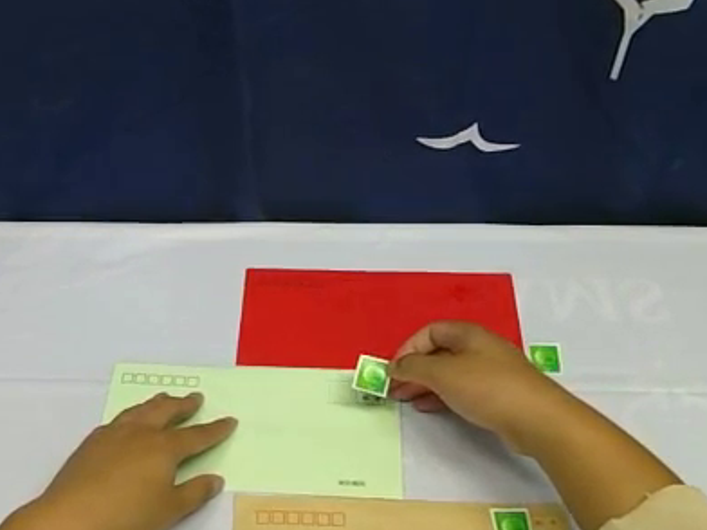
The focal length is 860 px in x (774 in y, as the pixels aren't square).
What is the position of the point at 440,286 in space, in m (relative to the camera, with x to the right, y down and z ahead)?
(0.070, 0.019, 0.727)

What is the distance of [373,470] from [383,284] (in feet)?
0.595

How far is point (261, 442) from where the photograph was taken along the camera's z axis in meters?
0.618

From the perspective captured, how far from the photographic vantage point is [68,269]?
71.6 centimetres

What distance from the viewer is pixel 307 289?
71.6cm

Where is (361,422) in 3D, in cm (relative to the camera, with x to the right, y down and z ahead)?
(0.4, 12.8, 63.7)

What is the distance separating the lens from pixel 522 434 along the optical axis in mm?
532

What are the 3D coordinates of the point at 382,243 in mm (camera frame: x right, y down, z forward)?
(24, -21, 766)

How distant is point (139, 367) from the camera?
0.645m

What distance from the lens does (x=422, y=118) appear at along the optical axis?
69.0 centimetres

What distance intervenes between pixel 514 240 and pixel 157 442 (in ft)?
1.277

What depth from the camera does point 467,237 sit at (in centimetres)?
78.0

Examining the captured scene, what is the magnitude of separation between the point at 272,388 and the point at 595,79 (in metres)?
0.349

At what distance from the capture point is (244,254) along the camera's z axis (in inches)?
29.13

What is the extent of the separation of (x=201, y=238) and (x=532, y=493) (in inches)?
13.83

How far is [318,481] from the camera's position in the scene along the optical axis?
1.967 feet

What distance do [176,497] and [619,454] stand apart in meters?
0.256

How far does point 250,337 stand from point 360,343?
0.284 ft
